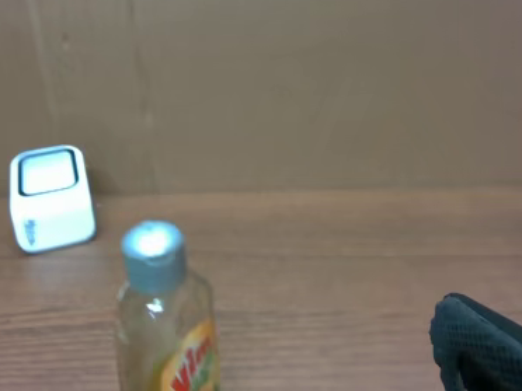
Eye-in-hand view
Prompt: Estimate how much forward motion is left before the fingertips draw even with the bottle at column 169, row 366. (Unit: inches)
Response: 3.6in

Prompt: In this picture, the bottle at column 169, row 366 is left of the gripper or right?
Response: left

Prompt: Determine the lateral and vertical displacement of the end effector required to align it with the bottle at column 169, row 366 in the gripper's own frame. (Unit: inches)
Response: left 1.0in and down 5.0in

